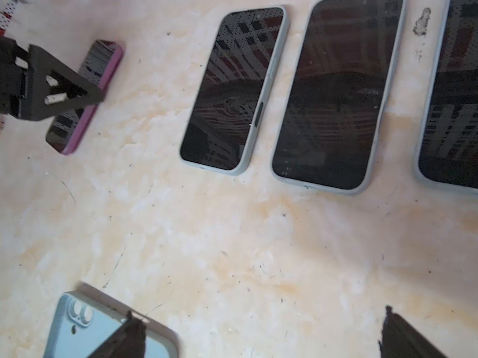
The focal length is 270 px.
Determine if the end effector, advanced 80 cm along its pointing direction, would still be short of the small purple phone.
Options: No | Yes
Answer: No
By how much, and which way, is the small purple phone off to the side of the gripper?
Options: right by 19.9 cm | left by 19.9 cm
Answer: left by 19.9 cm
